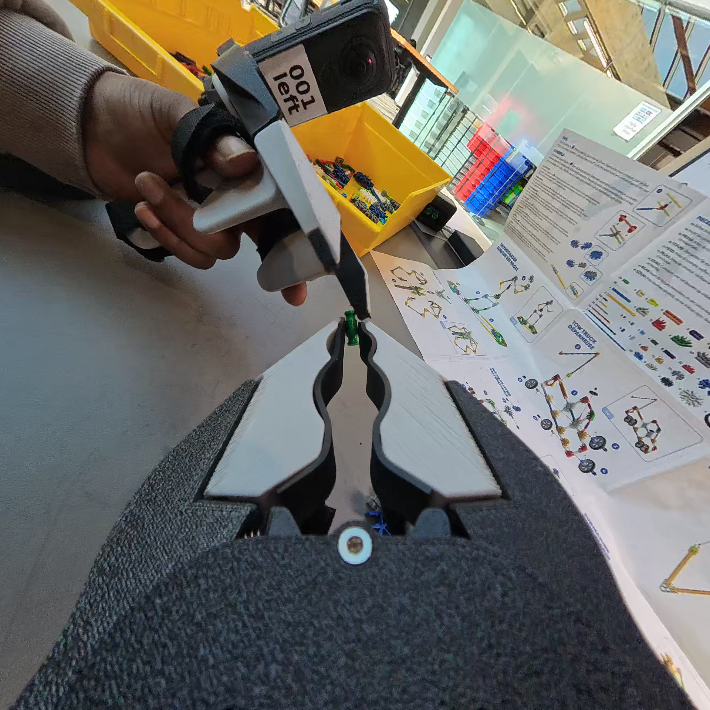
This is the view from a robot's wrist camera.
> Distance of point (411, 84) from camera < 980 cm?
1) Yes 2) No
1) Yes
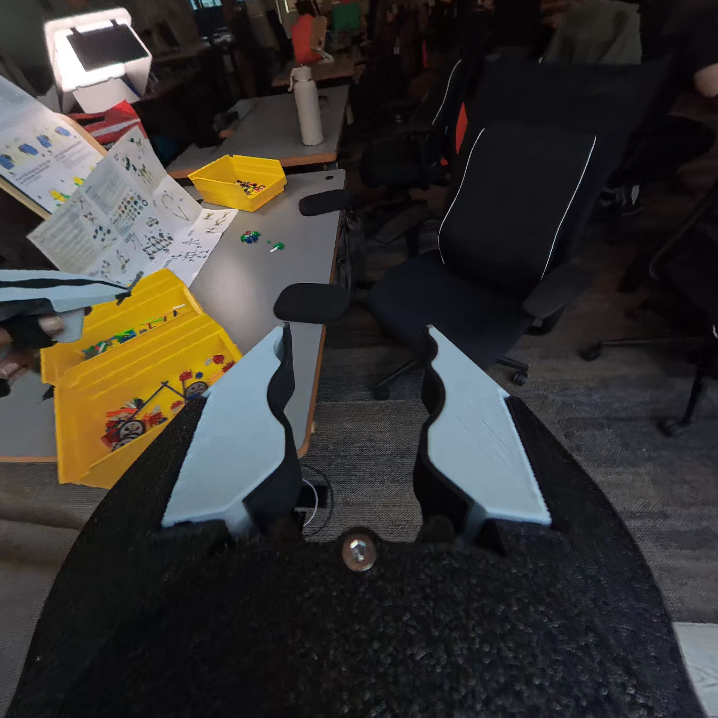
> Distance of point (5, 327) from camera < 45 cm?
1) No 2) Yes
2) Yes
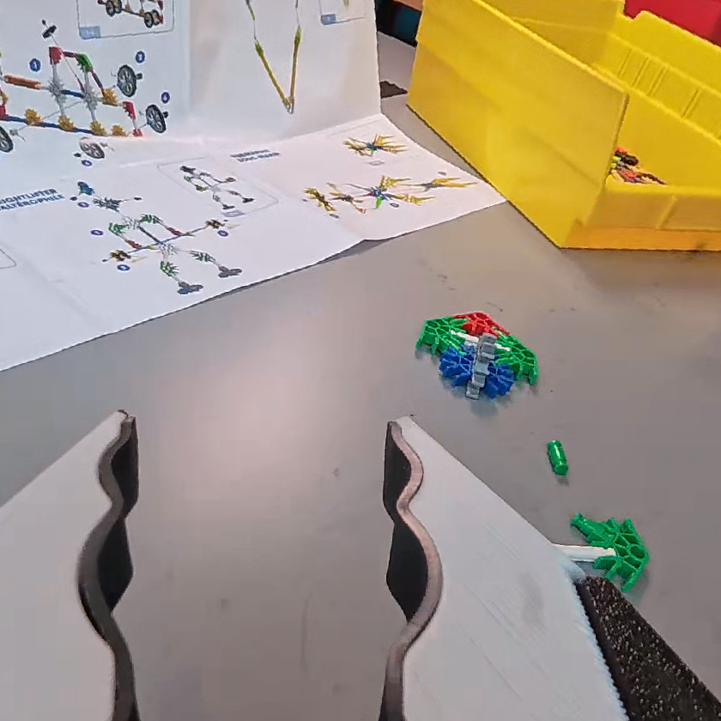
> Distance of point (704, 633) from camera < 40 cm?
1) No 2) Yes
2) Yes
